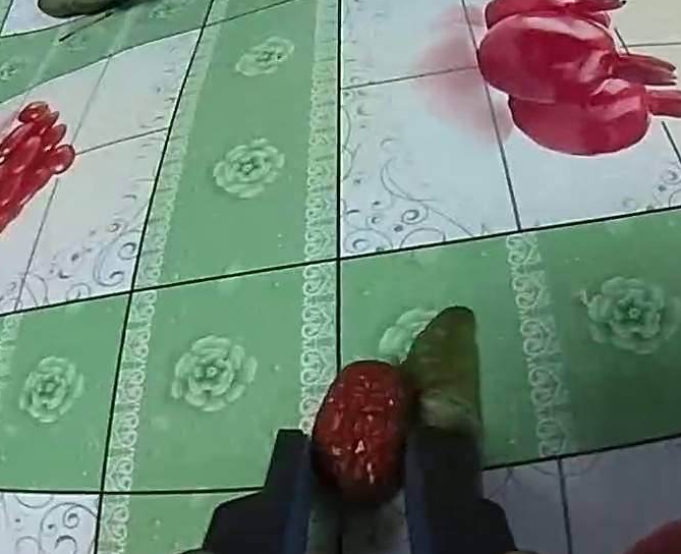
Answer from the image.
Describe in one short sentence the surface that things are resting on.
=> It is a green and white patterned covering with printed flowers and dark grid lines.
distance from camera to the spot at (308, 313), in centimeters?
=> approx. 15.3 centimeters
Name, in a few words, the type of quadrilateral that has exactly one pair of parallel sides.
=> A trapezoid (or trapezium)
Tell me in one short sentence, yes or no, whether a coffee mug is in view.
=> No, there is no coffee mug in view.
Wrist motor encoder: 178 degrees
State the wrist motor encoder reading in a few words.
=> 178 degrees
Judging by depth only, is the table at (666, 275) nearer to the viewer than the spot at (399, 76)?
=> yes
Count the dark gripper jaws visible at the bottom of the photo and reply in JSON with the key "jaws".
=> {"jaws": 2}
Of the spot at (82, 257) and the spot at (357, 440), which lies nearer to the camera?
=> the spot at (357, 440)
